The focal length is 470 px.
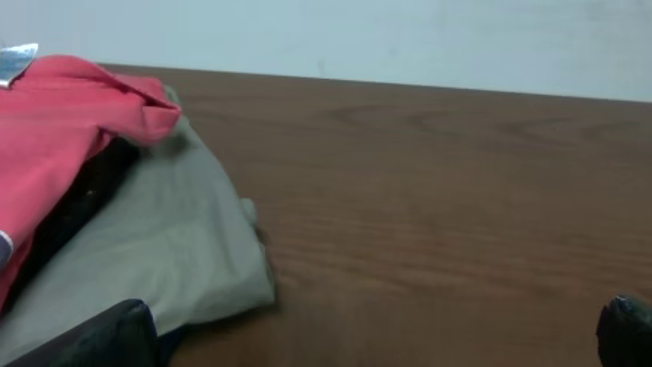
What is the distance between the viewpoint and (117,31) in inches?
24.53

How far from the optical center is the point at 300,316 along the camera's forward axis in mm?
303

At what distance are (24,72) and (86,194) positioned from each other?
9.6cm

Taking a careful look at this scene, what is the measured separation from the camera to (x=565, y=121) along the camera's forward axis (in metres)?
0.531

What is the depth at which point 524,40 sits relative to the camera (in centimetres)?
55.2

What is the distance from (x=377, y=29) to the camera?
0.571m

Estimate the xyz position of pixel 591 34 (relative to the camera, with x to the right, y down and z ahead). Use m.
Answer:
(0.326, -0.183, 0.536)

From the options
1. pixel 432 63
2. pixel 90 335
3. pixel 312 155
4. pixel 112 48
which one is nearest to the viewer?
pixel 90 335

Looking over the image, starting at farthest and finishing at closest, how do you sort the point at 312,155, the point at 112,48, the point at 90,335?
1. the point at 112,48
2. the point at 312,155
3. the point at 90,335

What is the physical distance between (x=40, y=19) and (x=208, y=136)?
32.8 centimetres

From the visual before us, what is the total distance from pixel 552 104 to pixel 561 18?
0.347ft

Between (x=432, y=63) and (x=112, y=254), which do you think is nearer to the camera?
(x=112, y=254)

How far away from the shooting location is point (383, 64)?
0.596 metres

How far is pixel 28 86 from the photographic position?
0.286m

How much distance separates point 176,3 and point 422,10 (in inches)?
11.88

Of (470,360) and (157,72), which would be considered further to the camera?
(157,72)

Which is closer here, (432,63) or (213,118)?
(213,118)

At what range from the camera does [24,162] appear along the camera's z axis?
0.231 metres

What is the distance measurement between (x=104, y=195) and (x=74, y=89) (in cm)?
6.4

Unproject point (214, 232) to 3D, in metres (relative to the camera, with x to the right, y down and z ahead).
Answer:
(-0.060, 0.026, 0.269)

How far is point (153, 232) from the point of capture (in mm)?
263

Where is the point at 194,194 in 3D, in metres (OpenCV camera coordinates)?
(-0.076, 0.006, 0.290)

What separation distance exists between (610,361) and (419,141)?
1.328 ft
